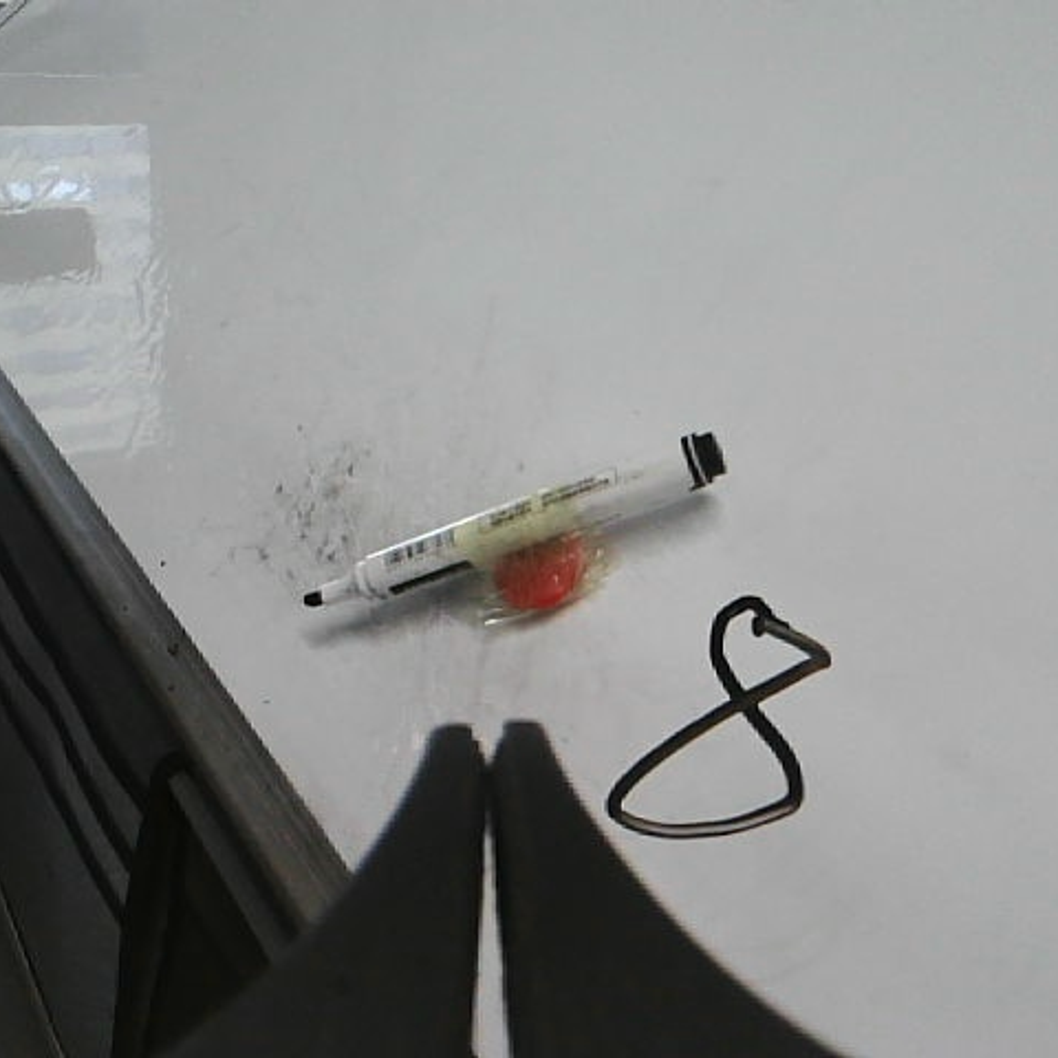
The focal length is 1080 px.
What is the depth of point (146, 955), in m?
0.532
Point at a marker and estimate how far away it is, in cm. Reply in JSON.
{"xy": [613, 494], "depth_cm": 31.3}
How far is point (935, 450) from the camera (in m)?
0.286
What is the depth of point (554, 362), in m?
0.371
